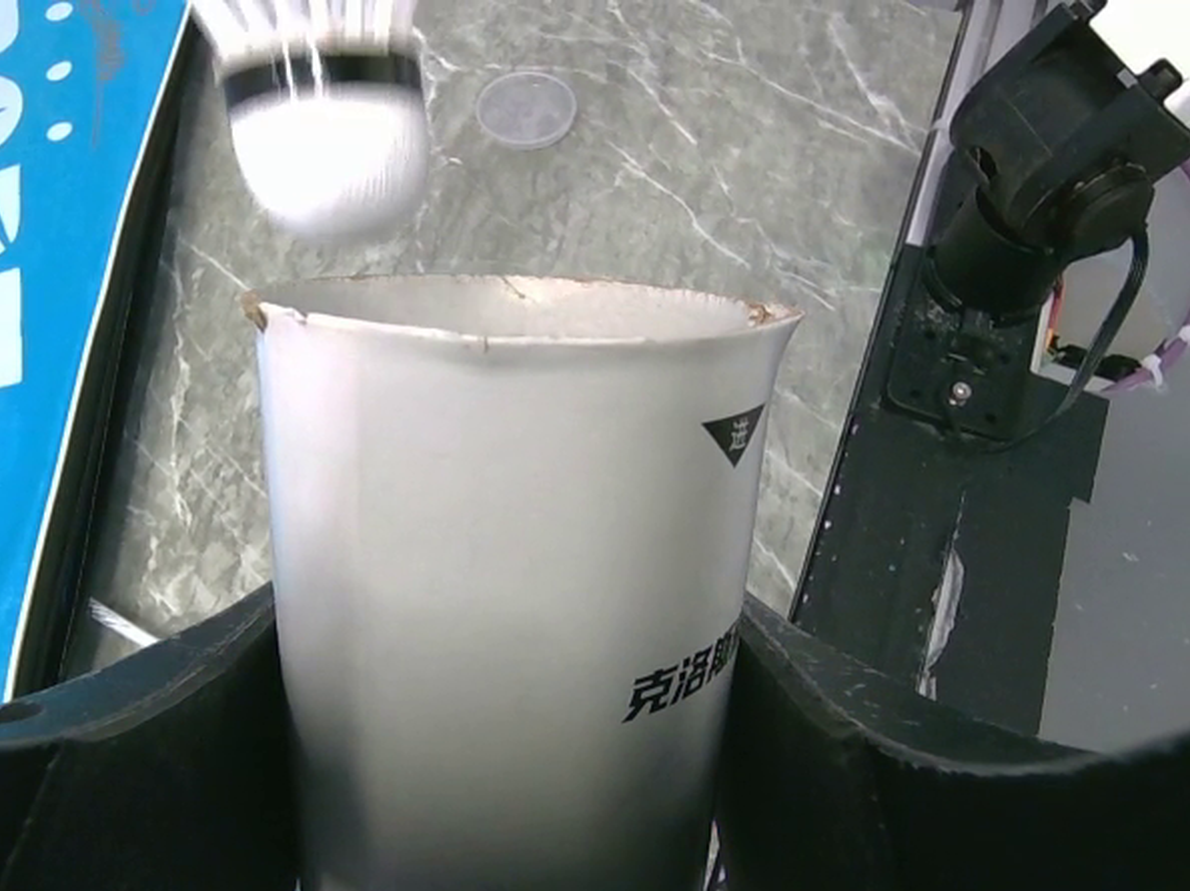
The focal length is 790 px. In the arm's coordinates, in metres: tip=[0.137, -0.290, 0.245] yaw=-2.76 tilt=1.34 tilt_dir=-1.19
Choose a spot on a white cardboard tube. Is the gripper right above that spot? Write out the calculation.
White cardboard tube: at (517, 601)
Spot straight below the gripper: (548, 749)
Offset right in the image ≈ 0.004 m
Offset up in the image ≈ -0.027 m (as if seen from straight overhead; perspective puts the point's pixel above the landing spot)
Image right, in the arm's axes = (cos(yaw), sin(yaw)) = (cos(-2.76), sin(-2.76)) = (-0.928, -0.372)
Image up, in the arm's axes = (-sin(yaw), cos(yaw)) = (0.372, -0.928)
Move = offset right × image right + offset up × image up = 0.004 × (-0.928, -0.372) + (-0.027) × (0.372, -0.928) = (-0.014, 0.024) m
Target = tip + move = (0.137, -0.290) + (-0.014, 0.024) = (0.123, -0.266) m
Distance to move = √((-0.014)² + 0.024²) = 0.028 m
Lined up (within 0.02 m)? 0.028 ≥ 0.02, so no
